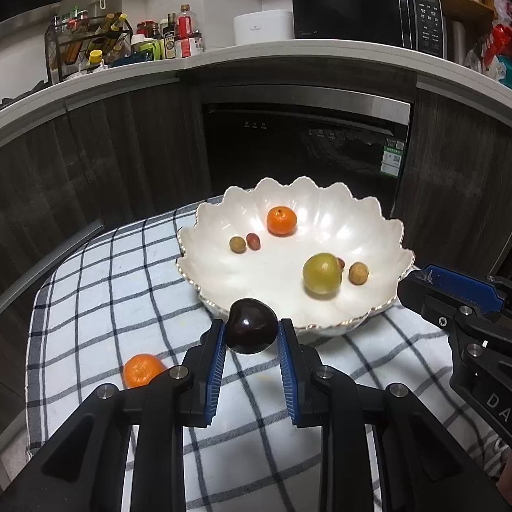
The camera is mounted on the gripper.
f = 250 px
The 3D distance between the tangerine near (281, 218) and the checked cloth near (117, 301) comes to 26.5 centimeters.
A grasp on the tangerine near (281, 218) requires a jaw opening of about 4.6 centimeters.
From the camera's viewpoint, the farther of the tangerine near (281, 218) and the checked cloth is the tangerine.
